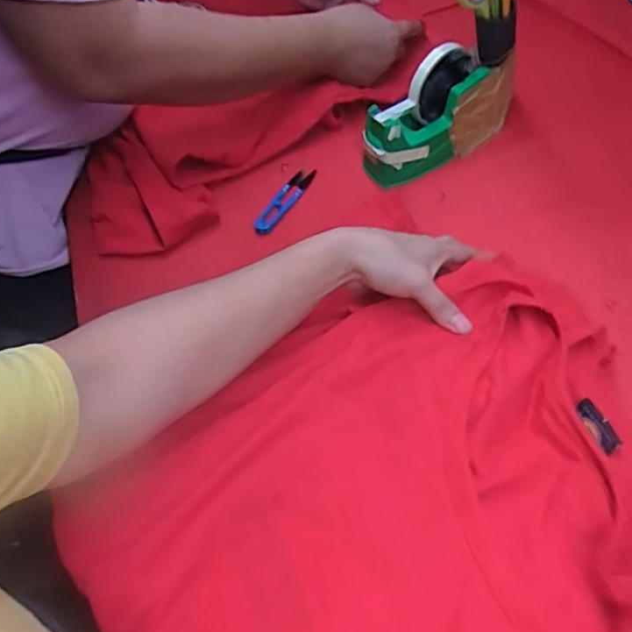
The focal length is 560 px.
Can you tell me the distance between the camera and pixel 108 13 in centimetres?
46.5

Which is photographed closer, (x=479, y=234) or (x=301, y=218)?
(x=479, y=234)

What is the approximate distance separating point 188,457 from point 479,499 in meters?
0.20

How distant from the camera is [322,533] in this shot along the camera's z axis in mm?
377

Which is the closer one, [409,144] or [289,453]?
[289,453]

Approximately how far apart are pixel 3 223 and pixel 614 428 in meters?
0.63

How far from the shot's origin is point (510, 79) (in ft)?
1.94

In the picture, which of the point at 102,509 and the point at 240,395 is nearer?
the point at 102,509

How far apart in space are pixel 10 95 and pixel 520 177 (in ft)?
1.66

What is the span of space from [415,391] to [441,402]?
0.02m

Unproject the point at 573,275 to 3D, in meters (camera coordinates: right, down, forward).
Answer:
(0.246, -0.038, 0.522)

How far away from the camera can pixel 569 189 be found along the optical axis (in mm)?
567

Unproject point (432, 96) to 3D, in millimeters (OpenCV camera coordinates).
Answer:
(122, -229, 583)

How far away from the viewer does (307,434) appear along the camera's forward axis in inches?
15.85

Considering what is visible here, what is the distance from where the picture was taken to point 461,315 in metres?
0.43

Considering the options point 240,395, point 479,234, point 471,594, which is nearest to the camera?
point 471,594

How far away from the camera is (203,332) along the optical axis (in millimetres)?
372

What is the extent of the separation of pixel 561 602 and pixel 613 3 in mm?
718

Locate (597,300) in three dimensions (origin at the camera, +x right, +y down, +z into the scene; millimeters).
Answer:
(258, -14, 500)

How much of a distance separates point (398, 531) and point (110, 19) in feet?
1.50

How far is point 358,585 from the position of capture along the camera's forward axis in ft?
1.18

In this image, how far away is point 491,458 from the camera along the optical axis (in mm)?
371

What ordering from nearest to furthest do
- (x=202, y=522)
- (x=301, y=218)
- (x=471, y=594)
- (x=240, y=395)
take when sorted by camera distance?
(x=471, y=594), (x=202, y=522), (x=240, y=395), (x=301, y=218)
